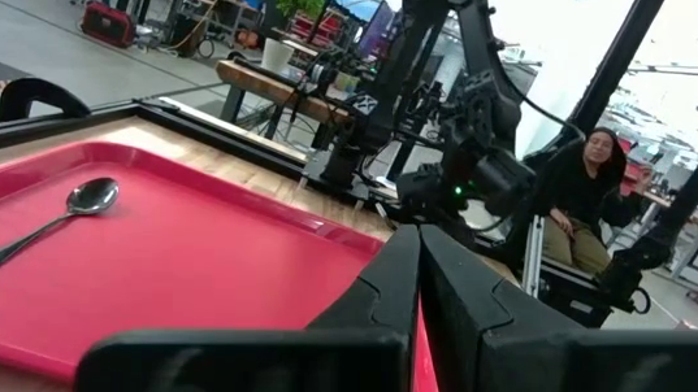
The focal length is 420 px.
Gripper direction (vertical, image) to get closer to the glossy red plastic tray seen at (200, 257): down.
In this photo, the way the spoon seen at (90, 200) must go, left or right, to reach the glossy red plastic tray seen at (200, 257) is right.
